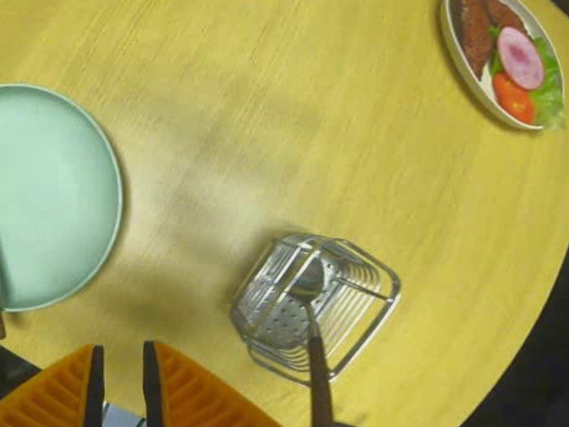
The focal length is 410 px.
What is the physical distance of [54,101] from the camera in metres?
0.28

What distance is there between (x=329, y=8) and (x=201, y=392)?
0.39 m

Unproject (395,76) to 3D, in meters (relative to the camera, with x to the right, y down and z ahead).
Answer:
(0.118, -0.145, 0.373)

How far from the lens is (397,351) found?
14.70 inches

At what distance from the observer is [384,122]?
0.37m

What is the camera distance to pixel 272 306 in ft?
0.98

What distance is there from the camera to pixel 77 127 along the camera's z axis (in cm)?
29.4

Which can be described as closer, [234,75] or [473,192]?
[234,75]

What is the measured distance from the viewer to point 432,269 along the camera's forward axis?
1.246 ft

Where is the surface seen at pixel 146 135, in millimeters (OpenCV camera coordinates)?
(-113, -76, 320)

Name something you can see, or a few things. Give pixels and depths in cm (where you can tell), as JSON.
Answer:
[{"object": "pale green plate", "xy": [56, 187], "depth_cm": 29.3}, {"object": "round wooden table", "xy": [218, 62], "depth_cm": 33.5}, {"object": "wire cutlery holder", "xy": [324, 308]}]

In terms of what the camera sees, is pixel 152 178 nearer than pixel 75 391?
No

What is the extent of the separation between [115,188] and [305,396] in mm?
278

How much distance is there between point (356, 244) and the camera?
1.185 ft

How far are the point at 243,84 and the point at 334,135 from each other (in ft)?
0.31

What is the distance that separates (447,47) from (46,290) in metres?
0.48

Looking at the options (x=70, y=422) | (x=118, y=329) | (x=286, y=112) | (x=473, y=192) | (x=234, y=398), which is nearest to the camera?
(x=70, y=422)

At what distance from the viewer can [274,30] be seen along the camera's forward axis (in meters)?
0.35
